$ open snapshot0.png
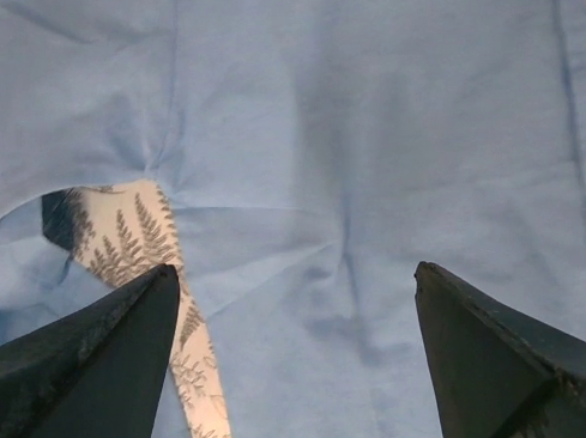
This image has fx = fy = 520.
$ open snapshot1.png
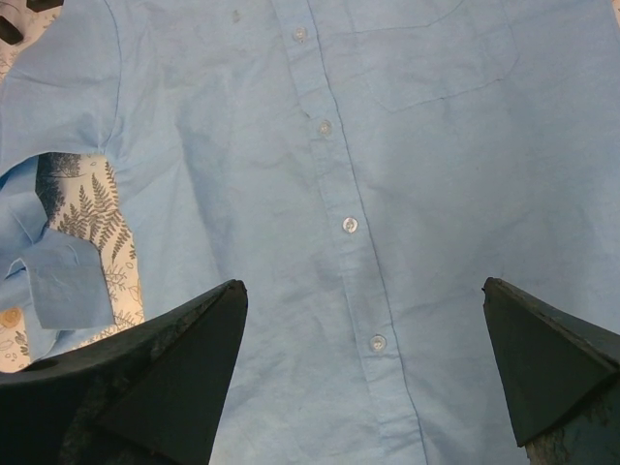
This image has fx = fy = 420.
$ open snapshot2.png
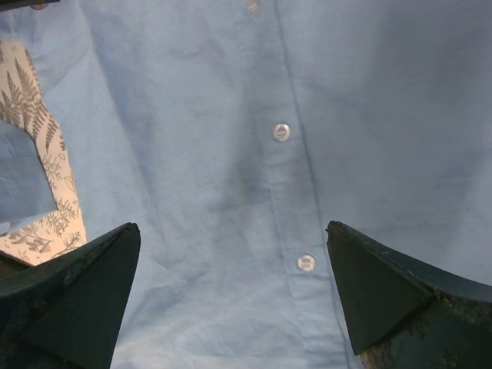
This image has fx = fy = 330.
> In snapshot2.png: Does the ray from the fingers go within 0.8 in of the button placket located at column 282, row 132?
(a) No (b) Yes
(a) No
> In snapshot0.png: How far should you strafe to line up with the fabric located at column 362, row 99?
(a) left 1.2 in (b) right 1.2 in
(b) right 1.2 in
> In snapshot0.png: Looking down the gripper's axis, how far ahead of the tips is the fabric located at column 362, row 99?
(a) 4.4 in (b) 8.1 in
(a) 4.4 in
